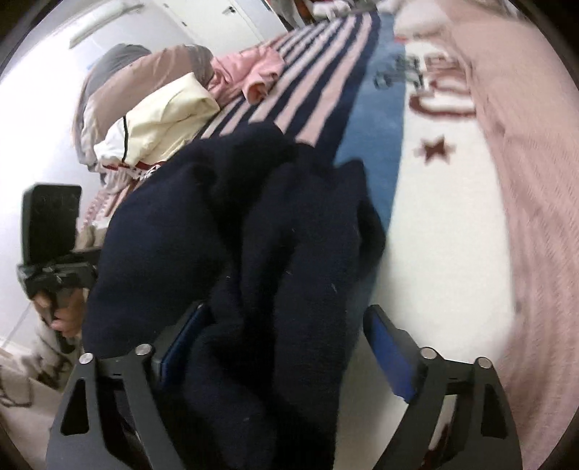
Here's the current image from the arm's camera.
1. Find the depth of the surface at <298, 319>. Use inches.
roughly 3.9 inches
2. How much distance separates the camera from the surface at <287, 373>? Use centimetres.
roughly 8.7 centimetres
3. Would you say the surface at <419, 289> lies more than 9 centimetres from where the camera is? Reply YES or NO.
YES
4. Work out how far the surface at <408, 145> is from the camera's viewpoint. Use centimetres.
roughly 16.5 centimetres
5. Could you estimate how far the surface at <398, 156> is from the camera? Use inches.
roughly 6.5 inches
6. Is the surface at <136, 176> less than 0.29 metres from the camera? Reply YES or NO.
NO
